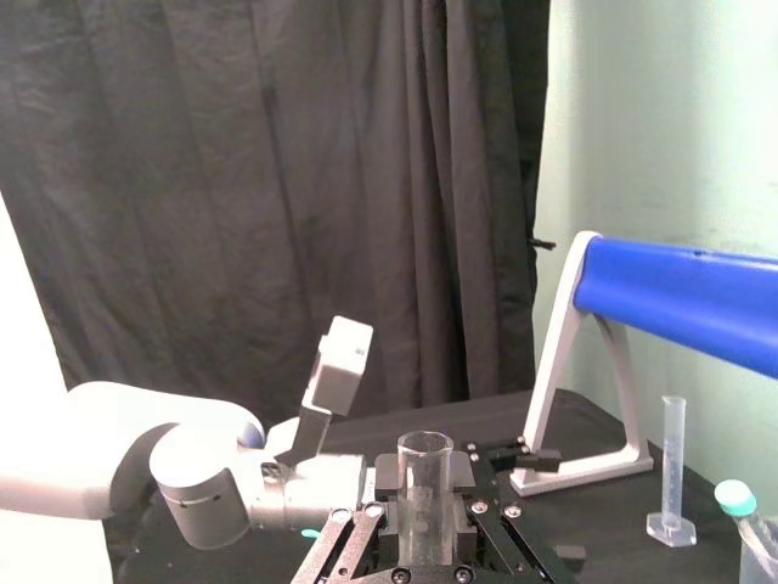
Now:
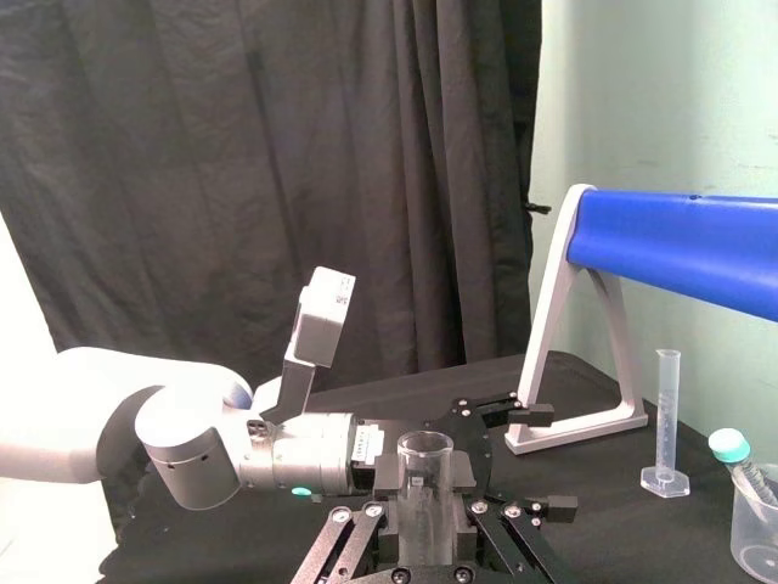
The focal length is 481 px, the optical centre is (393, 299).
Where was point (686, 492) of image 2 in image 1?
[692, 540]
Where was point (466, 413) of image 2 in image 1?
[474, 457]
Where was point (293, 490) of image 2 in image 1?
[302, 532]
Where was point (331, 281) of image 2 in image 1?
[350, 332]
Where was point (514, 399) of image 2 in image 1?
[522, 444]
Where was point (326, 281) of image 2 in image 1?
[346, 332]
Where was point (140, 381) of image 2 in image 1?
[154, 418]
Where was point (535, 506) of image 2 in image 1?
hidden
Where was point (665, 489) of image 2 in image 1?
[671, 537]
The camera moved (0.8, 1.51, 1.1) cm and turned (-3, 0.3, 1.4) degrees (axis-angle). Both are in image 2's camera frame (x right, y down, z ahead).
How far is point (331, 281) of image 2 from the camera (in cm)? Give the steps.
Same point in image 1: (350, 332)
Lens distortion: small
Corrected for the turn = (350, 332) rotated by (3, -0.3, -1.4) degrees = (348, 308)
Disparity in y = 308 - 281 = 27 px
Pixels from centre = 308 - 299 = 9 px
Depth = (focal length * move down - pixels from centre * move ahead) / disparity = (481 * 1.51 - 9 * 1.1) / 27 = (726.31 - 9.9) / 27 = 716.41 / 27 = 26.5 cm
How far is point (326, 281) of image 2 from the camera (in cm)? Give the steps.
Same point in image 1: (346, 332)
Lens distortion: small
Corrected for the turn = (346, 332) rotated by (3, -0.3, -1.4) degrees = (344, 308)
Disparity in y = 308 - 281 = 27 px
Pixels from centre = 308 - 299 = 9 px
Depth = (focal length * move down - pixels from centre * move ahead) / disparity = (481 * 1.51 - 9 * 1.1) / 27 = (726.31 - 9.9) / 27 = 716.41 / 27 = 26.5 cm
